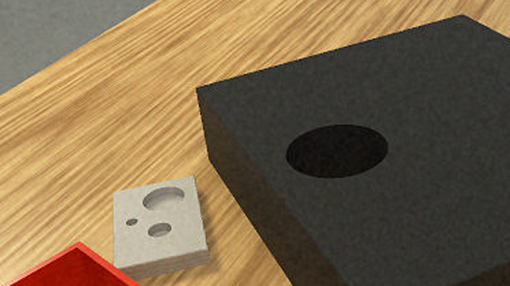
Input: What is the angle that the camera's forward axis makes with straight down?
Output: 60°.
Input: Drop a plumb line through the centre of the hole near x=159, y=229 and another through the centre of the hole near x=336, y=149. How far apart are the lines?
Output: 8.7cm.
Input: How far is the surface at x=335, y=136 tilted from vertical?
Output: 0°.
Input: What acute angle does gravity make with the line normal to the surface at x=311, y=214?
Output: 0°.
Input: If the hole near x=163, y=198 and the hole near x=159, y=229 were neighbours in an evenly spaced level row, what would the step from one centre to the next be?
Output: 2.6cm.
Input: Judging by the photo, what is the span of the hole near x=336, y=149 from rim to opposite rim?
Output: 4.6cm.
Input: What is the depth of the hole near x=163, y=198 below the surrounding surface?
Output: 0.5cm.
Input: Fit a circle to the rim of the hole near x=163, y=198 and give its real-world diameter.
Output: 2.1cm.
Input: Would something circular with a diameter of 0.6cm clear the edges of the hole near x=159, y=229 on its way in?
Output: Yes.
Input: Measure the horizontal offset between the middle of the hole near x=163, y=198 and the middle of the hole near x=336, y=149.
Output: 9.5cm.
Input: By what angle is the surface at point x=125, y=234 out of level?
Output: 0°.
